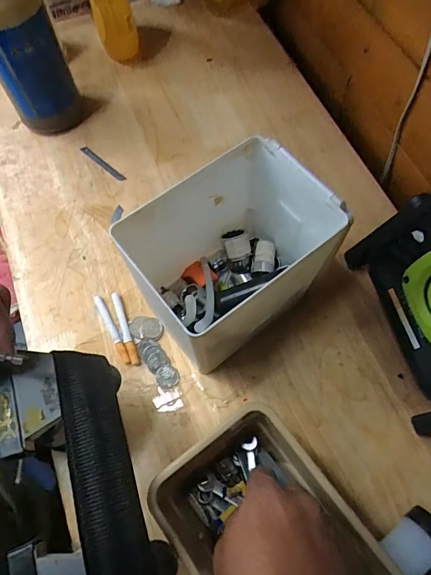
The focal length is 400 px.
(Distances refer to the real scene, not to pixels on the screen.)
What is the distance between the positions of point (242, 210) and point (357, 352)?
0.191 metres

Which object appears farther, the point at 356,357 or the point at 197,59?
the point at 197,59

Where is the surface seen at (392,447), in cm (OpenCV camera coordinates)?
(17.0, 15.3, 38.4)

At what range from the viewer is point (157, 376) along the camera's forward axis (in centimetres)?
41.2

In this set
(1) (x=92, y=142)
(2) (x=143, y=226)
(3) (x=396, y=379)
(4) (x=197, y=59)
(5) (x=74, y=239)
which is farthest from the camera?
(4) (x=197, y=59)

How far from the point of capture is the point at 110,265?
460mm

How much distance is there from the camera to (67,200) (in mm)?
497

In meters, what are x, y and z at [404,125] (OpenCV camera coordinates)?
(0.237, -0.203, 0.502)

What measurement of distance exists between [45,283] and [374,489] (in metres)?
0.398

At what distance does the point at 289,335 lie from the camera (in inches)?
16.60

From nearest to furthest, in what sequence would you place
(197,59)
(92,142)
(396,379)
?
(396,379), (92,142), (197,59)

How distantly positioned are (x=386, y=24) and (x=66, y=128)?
1.395 feet

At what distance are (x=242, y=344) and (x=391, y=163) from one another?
34.6 centimetres

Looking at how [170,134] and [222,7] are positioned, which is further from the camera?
[222,7]

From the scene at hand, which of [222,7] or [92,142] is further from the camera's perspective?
[222,7]

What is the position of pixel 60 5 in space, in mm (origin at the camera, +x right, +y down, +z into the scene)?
(-238, -433, 616)

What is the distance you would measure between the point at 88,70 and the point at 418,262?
0.502m

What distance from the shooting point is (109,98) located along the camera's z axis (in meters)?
0.577

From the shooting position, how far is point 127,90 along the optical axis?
22.36 inches

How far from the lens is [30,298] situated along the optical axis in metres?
0.447

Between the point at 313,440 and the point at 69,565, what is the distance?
24.0 centimetres

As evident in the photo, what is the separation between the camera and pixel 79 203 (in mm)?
496

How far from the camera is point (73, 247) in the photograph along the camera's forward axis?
1.556 feet
